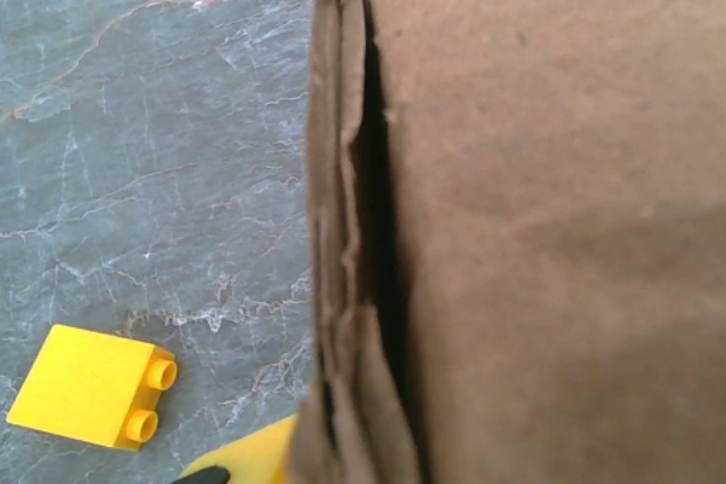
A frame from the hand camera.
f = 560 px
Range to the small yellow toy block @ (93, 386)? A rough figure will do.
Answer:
I'd say 0.17 metres.
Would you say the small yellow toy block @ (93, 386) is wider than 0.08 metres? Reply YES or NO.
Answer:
NO.
